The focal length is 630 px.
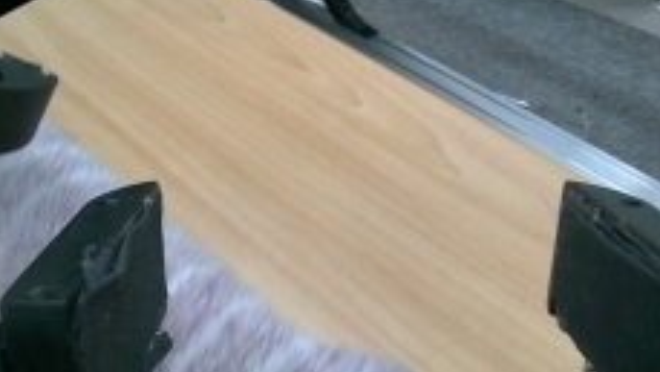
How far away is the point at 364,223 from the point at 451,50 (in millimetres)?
1117

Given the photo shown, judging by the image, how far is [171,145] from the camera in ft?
1.339

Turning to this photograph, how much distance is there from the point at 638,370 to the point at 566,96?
1318mm

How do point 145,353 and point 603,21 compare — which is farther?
point 603,21

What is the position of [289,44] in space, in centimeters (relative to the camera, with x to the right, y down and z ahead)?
(-3.1, -10.5, 46.7)

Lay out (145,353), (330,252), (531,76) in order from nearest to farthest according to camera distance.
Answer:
(145,353) → (330,252) → (531,76)

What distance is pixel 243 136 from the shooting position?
1.348ft

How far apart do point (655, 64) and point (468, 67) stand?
1.279 ft

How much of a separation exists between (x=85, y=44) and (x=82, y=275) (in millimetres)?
454

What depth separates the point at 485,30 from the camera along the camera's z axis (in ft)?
4.725

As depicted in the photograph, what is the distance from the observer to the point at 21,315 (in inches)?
2.52

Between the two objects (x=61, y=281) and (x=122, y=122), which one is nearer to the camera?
(x=61, y=281)

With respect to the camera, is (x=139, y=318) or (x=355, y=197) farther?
(x=355, y=197)

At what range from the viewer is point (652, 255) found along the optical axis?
7.8 centimetres

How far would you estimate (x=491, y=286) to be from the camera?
0.338 metres

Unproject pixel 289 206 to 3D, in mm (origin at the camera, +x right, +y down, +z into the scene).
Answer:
(-25, 12, 375)

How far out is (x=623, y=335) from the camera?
0.272 feet

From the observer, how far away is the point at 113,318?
7.5 centimetres

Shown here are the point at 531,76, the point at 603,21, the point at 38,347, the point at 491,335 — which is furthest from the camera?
the point at 603,21

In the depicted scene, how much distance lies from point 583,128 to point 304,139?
98.8 cm

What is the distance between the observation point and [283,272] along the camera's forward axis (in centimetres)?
34.7

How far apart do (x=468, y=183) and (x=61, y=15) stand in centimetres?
35.3

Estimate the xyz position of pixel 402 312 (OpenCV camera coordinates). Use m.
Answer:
(0.037, 0.066, 0.330)
